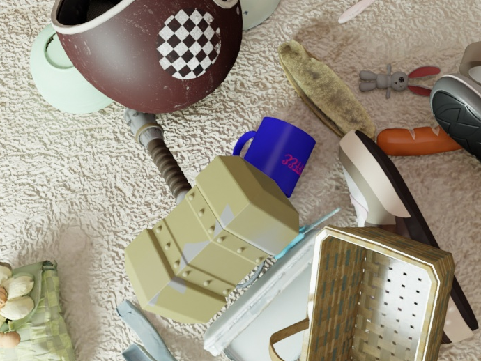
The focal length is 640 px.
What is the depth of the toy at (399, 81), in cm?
90.3
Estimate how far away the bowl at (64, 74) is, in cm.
92.5
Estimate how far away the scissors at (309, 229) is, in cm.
82.3
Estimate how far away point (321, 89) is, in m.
0.88
